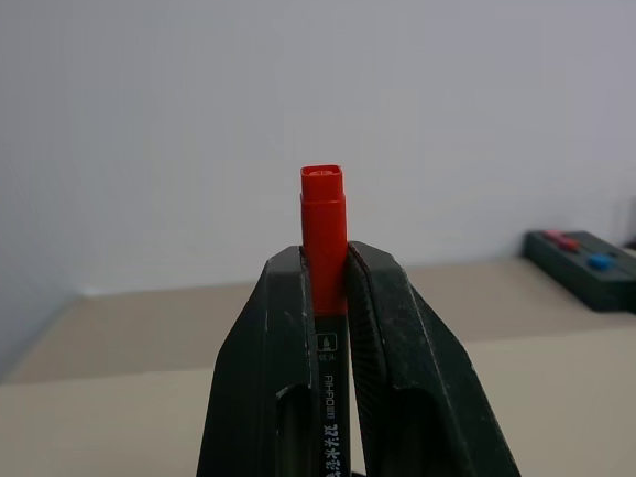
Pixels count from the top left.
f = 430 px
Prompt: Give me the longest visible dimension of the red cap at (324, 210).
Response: 3.3 centimeters

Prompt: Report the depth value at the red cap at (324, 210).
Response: 9.3 centimeters

